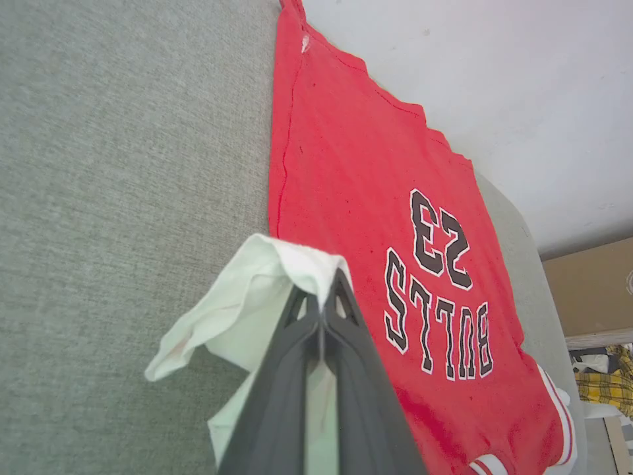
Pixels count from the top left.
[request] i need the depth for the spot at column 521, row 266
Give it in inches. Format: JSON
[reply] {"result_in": 19.1}
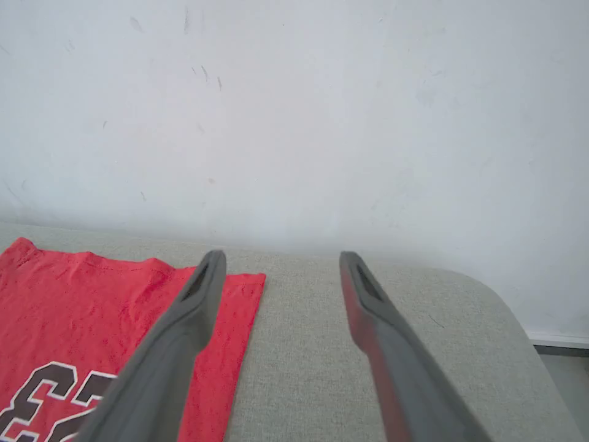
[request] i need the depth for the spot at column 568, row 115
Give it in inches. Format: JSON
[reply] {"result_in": 15.5}
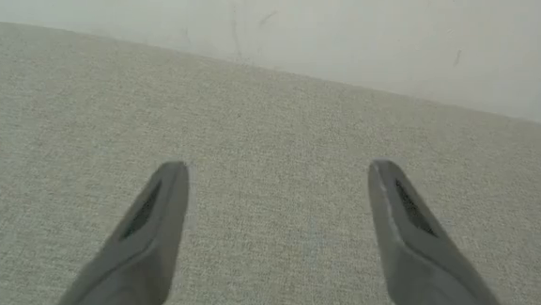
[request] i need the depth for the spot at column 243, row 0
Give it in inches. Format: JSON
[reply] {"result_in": 20.0}
